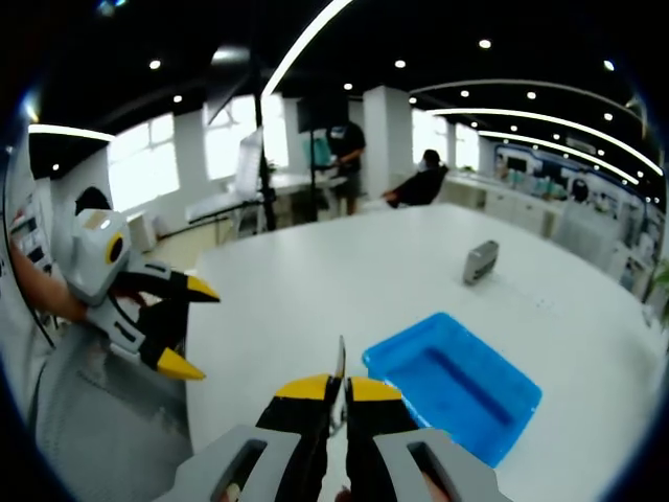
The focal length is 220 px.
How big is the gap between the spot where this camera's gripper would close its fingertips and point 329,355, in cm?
15.2

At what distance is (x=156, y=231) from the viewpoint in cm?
340.3

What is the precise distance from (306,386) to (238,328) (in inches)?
10.50

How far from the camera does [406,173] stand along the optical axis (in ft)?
11.557

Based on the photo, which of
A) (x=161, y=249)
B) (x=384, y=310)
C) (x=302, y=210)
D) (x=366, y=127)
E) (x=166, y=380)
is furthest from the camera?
(x=366, y=127)

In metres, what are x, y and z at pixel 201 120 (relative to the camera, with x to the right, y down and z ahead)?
(-2.600, -2.791, 2.957)

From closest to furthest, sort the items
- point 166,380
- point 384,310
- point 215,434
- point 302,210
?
point 215,434 → point 166,380 → point 384,310 → point 302,210

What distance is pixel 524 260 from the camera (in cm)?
45.9

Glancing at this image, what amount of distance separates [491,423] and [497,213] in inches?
98.11

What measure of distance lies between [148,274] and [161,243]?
4.554 m

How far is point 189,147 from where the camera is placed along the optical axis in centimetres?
310.0

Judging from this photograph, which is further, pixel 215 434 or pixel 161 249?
pixel 161 249

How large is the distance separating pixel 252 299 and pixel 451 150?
587.8cm

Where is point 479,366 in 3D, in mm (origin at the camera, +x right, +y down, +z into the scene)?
(159, 112, 194)

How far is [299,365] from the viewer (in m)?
0.253

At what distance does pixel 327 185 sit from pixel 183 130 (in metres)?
3.500

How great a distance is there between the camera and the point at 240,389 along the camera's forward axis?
0.217 meters

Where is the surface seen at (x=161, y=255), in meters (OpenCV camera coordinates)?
(-2.836, -0.178, 2.757)

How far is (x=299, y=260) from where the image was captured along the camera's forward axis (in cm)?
51.1

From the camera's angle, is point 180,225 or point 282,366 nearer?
point 282,366

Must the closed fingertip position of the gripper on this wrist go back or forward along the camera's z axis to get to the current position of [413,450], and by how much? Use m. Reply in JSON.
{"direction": "back", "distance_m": 0.078}

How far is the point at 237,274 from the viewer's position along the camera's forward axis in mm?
466

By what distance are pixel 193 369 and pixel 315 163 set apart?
1777 millimetres

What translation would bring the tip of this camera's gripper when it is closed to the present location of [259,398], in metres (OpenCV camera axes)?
(-0.091, 0.087, 0.082)

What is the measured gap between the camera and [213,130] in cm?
316.3

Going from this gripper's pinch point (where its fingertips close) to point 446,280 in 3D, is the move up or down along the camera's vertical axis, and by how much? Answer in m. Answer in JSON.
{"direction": "up", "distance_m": 0.034}
